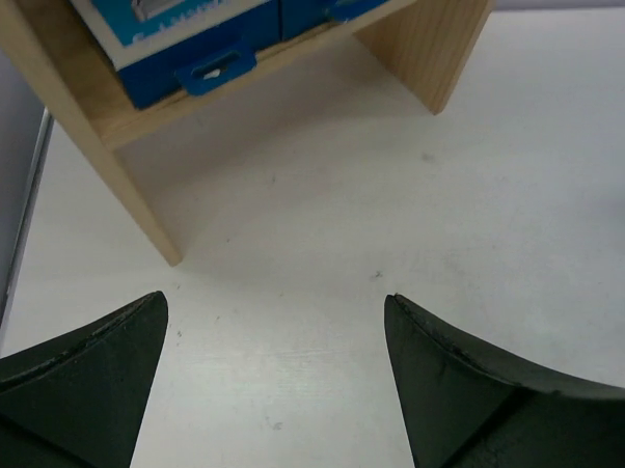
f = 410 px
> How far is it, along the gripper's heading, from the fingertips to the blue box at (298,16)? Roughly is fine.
22 centimetres.
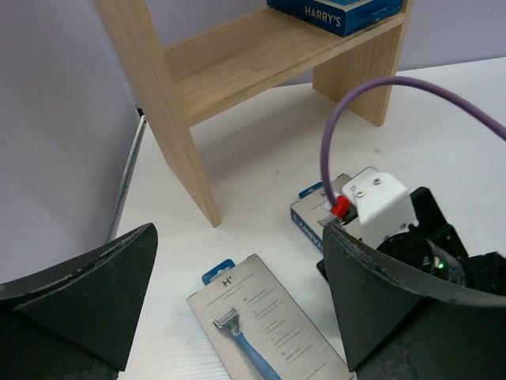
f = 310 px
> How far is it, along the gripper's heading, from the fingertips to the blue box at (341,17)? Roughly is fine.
37 centimetres.
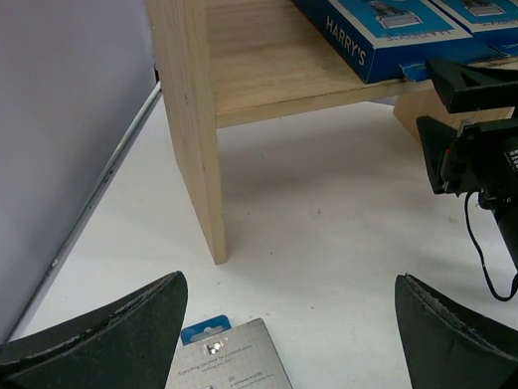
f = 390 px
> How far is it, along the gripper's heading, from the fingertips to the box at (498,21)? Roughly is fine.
34 centimetres.
